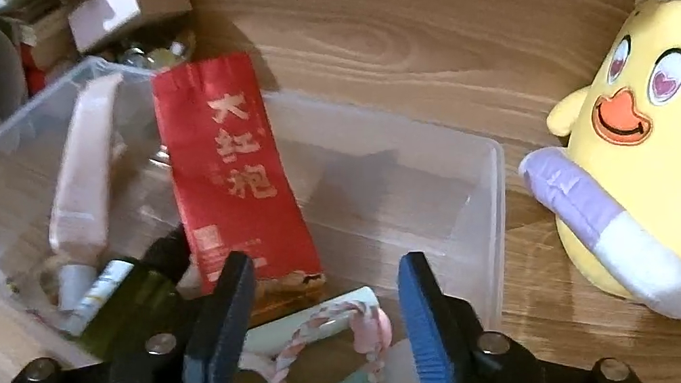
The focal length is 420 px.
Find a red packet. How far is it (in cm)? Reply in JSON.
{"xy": [234, 196], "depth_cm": 19.7}
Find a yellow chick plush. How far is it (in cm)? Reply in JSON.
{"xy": [674, 162], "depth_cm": 13.6}
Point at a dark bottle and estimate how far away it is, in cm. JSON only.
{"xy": [133, 303], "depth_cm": 15.6}
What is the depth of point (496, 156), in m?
0.186
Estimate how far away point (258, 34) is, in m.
0.328
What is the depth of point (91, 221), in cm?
19.7
